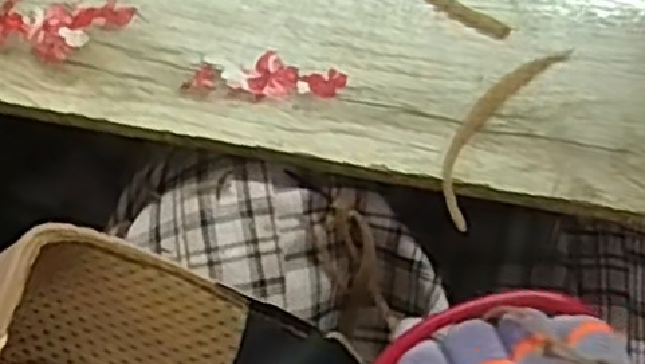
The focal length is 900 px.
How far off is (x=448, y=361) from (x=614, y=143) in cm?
12.5

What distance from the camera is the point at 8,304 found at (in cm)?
26.2

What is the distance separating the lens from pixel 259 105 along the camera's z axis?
37.7 cm

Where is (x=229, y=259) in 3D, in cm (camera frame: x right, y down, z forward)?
(-3.8, 3.2, 37.0)

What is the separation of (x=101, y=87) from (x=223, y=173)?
6.2 cm

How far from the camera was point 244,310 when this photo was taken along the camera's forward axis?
347mm

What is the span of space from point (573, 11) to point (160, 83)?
0.182m

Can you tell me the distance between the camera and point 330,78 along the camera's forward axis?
15.01 inches

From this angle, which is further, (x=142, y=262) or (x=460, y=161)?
(x=460, y=161)

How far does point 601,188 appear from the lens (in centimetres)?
37.1

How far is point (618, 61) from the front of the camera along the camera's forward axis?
387 millimetres

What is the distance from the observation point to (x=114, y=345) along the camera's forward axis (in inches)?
13.23

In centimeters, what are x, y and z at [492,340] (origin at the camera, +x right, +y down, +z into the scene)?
(6.0, 5.6, 32.0)

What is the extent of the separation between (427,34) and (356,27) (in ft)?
0.102

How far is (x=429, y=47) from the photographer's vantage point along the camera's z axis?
0.389m

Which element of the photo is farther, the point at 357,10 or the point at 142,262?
the point at 357,10

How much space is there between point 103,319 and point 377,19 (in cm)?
17.1

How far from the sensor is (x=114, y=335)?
335mm

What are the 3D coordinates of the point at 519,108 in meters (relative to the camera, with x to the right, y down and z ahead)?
(0.083, -0.031, 0.380)

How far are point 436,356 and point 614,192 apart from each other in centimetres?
10.9

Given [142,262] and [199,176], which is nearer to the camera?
[142,262]
